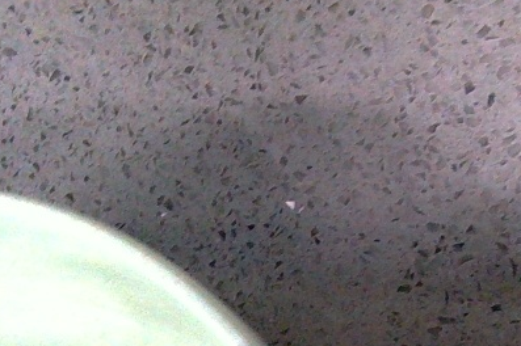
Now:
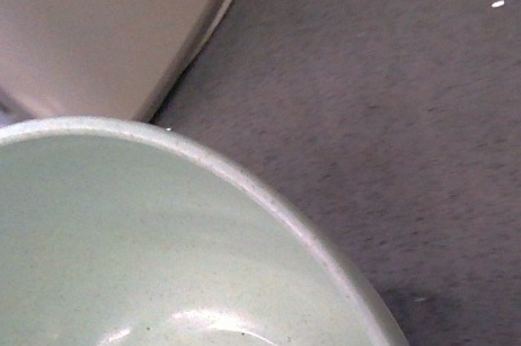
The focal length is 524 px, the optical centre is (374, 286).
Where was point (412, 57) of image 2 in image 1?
out of view
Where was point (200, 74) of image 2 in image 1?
out of view
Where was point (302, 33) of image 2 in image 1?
out of view
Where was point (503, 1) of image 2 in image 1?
out of view
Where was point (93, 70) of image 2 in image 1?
out of view
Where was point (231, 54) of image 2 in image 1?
out of view
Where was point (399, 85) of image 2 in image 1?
out of view
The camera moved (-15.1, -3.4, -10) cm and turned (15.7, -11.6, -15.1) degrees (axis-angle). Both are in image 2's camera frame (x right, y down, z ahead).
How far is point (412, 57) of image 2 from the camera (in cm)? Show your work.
Same point in image 1: out of view, so can't triangulate
Depth by eye: about 33.5 cm
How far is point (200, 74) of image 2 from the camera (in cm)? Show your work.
Same point in image 1: out of view, so can't triangulate
Depth by eye: about 37.5 cm
